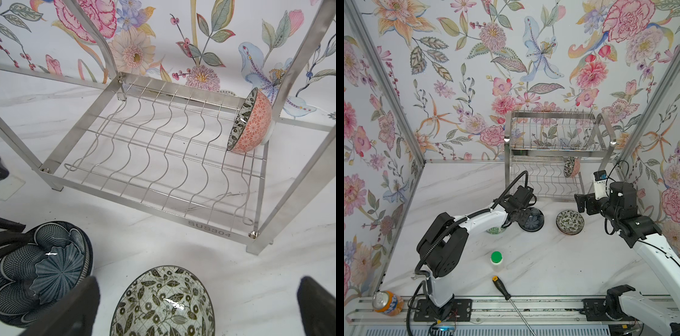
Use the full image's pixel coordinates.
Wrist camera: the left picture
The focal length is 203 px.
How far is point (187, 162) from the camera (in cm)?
43.0
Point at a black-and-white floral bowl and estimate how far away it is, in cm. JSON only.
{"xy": [162, 316], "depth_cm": 26.9}
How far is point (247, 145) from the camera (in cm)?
35.0
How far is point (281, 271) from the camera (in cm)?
32.2
